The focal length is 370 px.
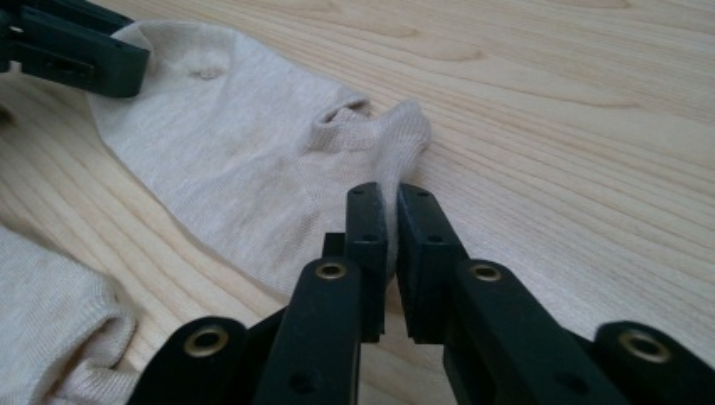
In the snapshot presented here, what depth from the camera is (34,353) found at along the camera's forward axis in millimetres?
117

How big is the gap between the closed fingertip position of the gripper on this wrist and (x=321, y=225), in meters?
0.020

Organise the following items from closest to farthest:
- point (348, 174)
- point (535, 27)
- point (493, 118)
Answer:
point (348, 174) < point (493, 118) < point (535, 27)

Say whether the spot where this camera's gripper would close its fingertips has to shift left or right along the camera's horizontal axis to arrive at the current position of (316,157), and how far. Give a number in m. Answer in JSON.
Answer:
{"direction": "left", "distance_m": 0.023}

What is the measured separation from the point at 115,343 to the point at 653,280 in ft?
0.554

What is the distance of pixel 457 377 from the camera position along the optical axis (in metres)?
0.069

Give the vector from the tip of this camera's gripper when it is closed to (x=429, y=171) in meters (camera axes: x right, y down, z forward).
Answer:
(0.018, -0.018, 0.023)

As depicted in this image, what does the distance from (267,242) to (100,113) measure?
0.115 m

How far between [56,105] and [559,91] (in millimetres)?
232

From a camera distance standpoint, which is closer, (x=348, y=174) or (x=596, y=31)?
(x=348, y=174)

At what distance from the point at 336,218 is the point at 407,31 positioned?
11.3 cm

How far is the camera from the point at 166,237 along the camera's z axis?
0.135 m

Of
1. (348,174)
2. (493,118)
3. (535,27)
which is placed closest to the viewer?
(348,174)

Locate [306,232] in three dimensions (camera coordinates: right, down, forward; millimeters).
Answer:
(-15, 9, 112)

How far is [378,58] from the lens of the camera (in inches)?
6.72

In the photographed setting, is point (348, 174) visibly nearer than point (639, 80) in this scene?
Yes

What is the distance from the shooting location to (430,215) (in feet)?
0.281

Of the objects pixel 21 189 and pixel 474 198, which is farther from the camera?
pixel 21 189

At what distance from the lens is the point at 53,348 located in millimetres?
115

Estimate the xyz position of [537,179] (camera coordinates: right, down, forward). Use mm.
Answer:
(65, -8, 132)

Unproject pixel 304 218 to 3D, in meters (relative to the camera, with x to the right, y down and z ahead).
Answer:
(-0.016, 0.005, 0.114)

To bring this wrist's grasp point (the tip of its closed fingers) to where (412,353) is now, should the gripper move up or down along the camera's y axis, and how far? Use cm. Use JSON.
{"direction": "down", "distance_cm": 3.8}

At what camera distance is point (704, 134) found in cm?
13.4

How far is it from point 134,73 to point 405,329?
14.8cm

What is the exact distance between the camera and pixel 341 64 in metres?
0.171

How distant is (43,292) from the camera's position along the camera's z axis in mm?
125

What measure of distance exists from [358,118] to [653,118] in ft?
0.372
